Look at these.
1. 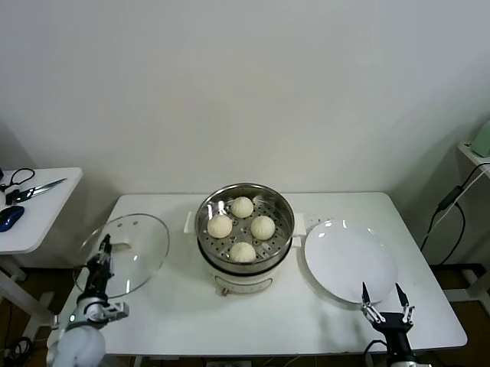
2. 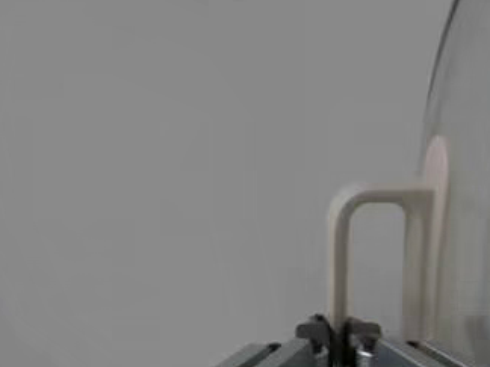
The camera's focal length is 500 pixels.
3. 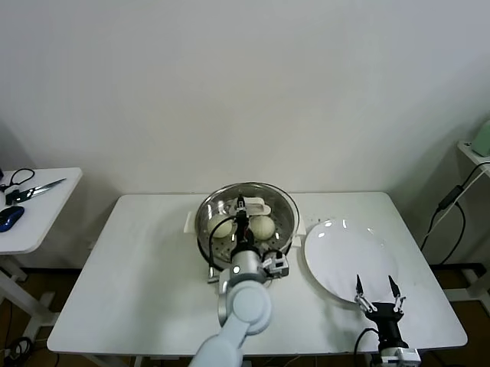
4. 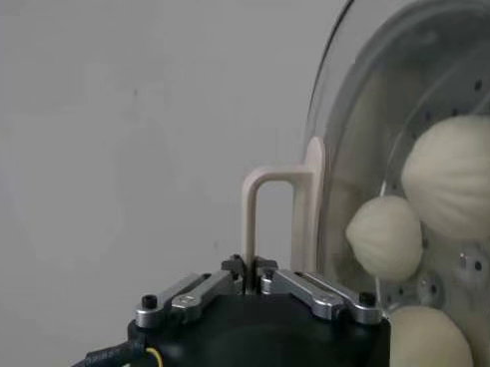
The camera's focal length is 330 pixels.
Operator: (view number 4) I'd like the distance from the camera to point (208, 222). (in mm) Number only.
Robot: 521
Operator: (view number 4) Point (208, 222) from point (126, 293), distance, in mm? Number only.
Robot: 185
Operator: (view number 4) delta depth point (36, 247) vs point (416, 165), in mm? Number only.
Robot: 310
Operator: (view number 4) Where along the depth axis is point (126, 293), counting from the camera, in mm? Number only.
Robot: 535
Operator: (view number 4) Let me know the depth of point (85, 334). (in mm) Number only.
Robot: 545
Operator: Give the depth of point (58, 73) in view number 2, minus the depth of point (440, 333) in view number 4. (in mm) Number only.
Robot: 363
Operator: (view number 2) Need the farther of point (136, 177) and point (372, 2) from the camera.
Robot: point (136, 177)
